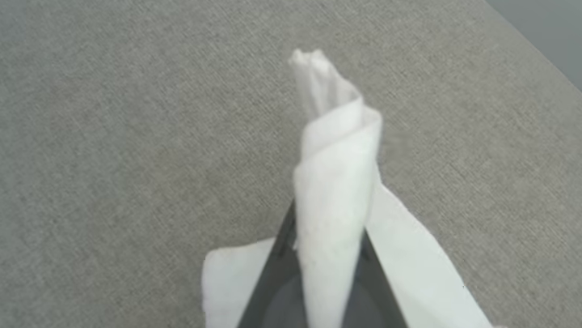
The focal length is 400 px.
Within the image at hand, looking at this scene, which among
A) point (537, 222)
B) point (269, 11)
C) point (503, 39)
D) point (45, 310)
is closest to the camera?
point (45, 310)

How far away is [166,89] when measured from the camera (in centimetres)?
20.4

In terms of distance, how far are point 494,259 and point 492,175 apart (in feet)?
0.15

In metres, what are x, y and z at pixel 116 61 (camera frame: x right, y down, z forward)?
(-0.090, -0.053, 0.207)

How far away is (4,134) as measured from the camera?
0.633 ft

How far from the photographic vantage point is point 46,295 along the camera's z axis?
17.3 cm

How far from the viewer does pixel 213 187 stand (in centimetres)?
18.9

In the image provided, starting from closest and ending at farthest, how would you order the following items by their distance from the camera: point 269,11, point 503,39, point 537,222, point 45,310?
1. point 45,310
2. point 537,222
3. point 269,11
4. point 503,39

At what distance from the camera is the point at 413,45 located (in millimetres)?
230

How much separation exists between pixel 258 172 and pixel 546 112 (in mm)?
175

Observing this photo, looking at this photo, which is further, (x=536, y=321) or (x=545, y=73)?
(x=545, y=73)

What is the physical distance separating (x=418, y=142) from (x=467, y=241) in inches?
2.19

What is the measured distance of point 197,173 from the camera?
191 millimetres

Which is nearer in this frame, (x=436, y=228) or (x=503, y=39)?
(x=436, y=228)

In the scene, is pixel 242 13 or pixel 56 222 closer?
pixel 56 222

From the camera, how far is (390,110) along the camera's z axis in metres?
0.21

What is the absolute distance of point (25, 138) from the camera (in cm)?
19.3

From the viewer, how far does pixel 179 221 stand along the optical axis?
0.18 meters

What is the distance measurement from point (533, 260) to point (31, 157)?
0.818 ft

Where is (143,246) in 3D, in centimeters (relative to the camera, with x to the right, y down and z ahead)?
(-6.6, 3.7, 18.0)

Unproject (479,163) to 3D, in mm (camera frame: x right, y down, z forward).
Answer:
(101, 0, 208)

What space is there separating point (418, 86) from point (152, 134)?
0.14 metres

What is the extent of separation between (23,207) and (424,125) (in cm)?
20.0
